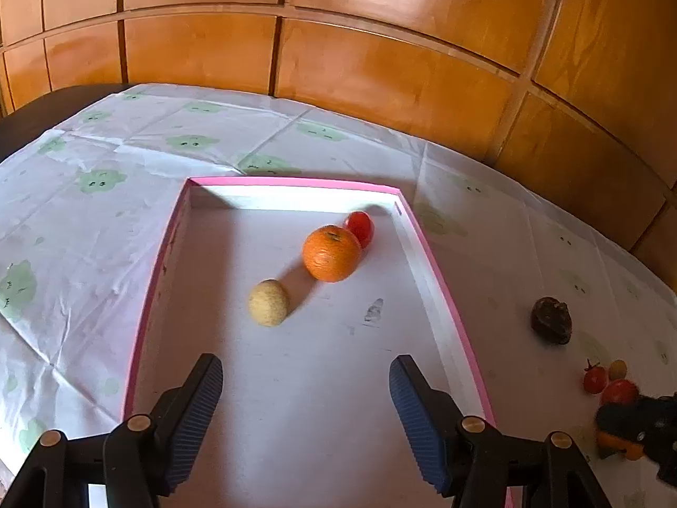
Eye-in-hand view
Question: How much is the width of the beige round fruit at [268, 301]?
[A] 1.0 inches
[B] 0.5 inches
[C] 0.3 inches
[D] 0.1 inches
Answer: A

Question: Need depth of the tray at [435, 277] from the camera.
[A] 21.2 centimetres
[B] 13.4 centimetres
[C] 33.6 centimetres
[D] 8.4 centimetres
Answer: A

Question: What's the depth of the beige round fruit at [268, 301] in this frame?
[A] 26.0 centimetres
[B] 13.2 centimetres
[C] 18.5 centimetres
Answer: C

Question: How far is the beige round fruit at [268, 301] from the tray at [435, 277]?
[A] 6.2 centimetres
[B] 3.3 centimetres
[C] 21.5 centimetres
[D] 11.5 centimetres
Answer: D

